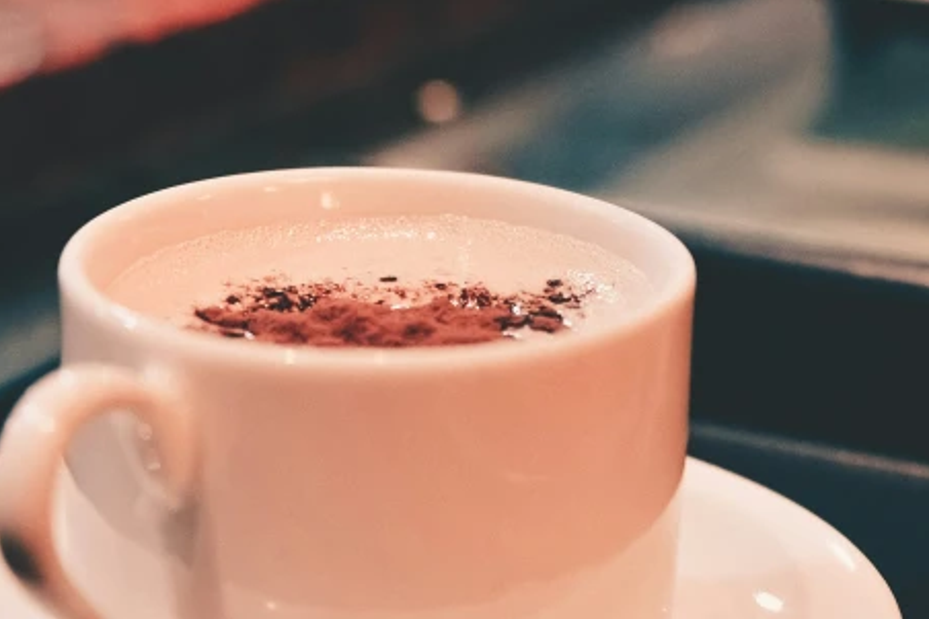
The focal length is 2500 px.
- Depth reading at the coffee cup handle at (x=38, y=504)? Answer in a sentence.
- The scene depth at the coffee cup handle at (x=38, y=504) is 32cm.
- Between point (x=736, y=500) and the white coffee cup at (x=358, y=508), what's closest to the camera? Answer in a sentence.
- The nearer to the camera, of point (x=736, y=500) and the white coffee cup at (x=358, y=508), is the white coffee cup at (x=358, y=508).
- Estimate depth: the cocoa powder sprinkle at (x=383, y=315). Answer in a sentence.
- The camera is separated from the cocoa powder sprinkle at (x=383, y=315) by 35cm.
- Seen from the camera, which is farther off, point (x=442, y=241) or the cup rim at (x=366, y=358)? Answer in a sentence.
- Between point (x=442, y=241) and the cup rim at (x=366, y=358), the greater distance from the camera belongs to point (x=442, y=241).
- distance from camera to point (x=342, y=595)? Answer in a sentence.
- From the viewpoint of this photo, point (x=342, y=595) is 33cm away.
